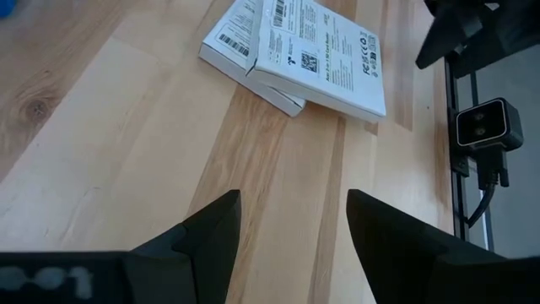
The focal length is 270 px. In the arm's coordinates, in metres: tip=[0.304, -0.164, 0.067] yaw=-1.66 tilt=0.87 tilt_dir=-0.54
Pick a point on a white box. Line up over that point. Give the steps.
White box: at (314, 58)
Where the gripper would land: (235, 227)
Gap right in the image ≈ 0.040 m
Gap up in the image ≈ 0.118 m
Image right, in the arm's axes = (cos(yaw), sin(yaw)) = (cos(-1.66), sin(-1.66)) = (-0.089, -0.996)
Image up, in the arm's axes = (-sin(yaw), cos(yaw)) = (0.996, -0.089)
Move = gap right * image right + gap up * image up = 0.040 * (-0.089, -0.996) + 0.118 * (0.996, -0.089) = (0.114, -0.050) m
Goal = tip + move = (0.304, -0.164) + (0.114, -0.050) = (0.418, -0.214) m
Length of the move = sqrt(0.114^2 + (-0.050)^2) = 0.124 m
Lined up to begin with (within 0.02 m)? 0.124 >= 0.02, so no
